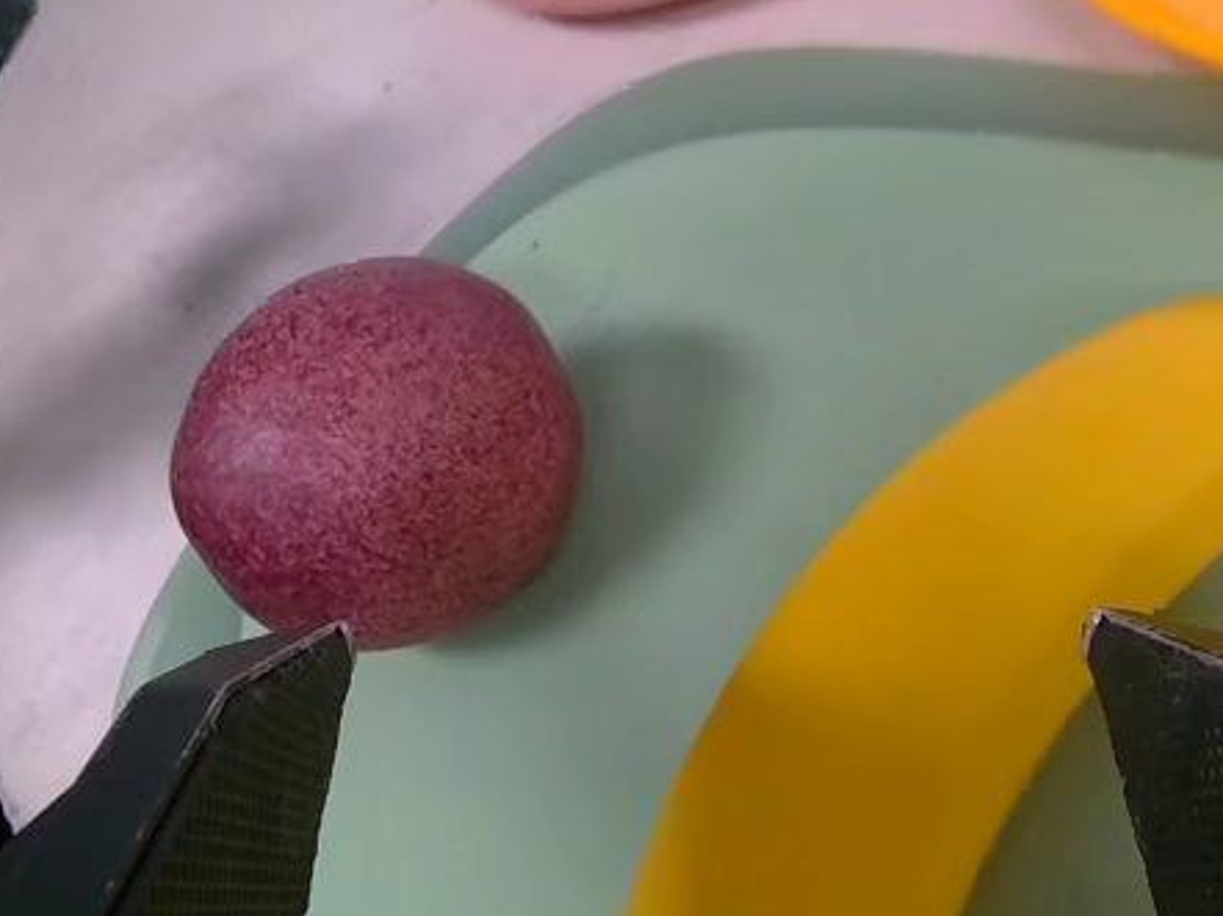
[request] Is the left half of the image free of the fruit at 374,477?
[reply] no
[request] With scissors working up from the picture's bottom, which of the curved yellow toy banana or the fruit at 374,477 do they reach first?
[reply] the curved yellow toy banana
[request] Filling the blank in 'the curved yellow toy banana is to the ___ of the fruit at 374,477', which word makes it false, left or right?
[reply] left
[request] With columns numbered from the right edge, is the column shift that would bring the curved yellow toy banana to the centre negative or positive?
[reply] positive
